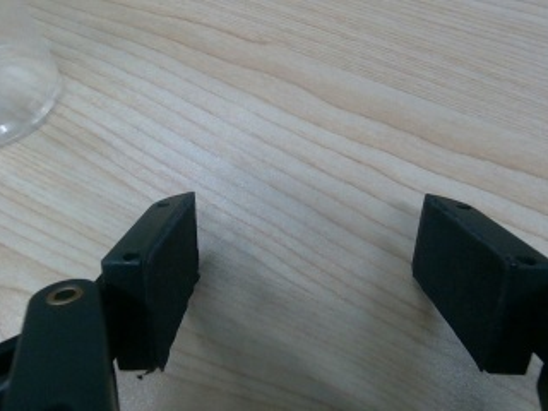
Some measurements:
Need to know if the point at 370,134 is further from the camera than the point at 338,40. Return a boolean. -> False
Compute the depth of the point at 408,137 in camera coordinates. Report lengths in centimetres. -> 12.9
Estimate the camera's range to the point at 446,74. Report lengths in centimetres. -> 14.5
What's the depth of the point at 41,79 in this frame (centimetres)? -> 14.0
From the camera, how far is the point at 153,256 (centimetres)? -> 6.6
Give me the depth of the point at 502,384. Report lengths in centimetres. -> 9.0
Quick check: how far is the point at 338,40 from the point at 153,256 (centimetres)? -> 12.7
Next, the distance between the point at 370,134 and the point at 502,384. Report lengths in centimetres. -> 8.2
